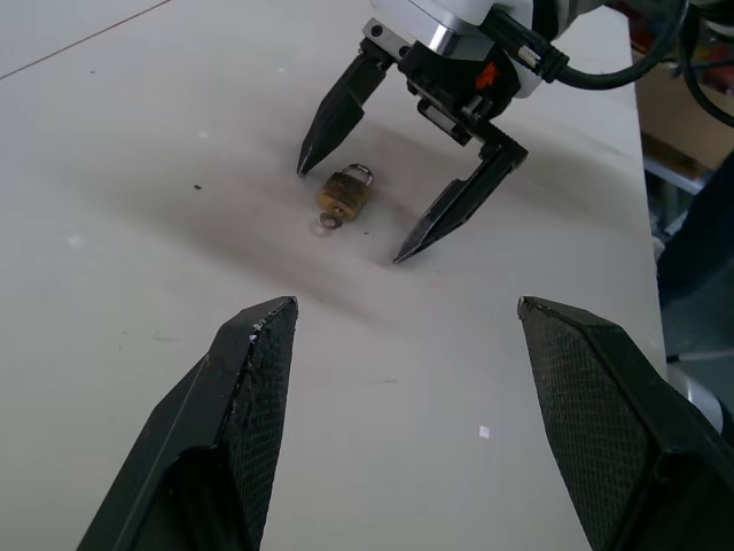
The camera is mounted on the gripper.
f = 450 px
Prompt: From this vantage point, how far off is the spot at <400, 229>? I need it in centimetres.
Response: 24cm

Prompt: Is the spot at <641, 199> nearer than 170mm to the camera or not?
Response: Nope

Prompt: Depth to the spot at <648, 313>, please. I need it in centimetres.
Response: 26cm

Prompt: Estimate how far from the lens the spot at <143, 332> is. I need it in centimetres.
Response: 17cm

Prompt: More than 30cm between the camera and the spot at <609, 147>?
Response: Yep

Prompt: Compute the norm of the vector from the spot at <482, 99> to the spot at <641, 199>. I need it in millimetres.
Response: 208mm

